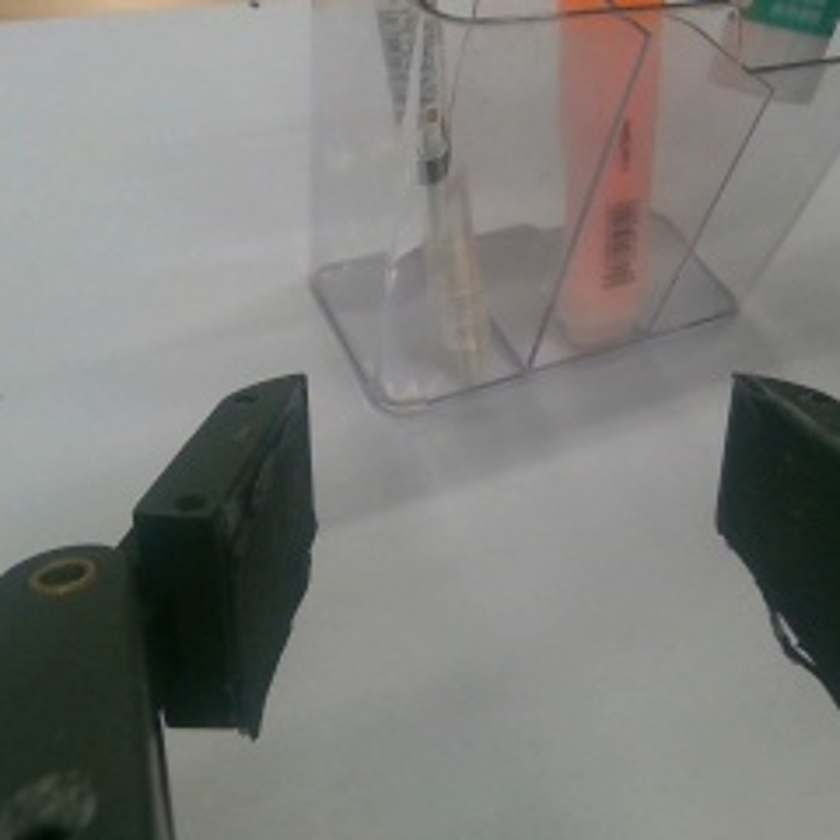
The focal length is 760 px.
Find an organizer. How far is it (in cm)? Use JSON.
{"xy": [572, 148], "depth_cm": 14.8}
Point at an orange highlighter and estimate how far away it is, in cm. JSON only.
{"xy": [607, 54], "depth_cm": 13.4}
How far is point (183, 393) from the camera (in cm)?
19.3
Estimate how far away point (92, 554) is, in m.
0.07
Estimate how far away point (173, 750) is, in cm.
14.1
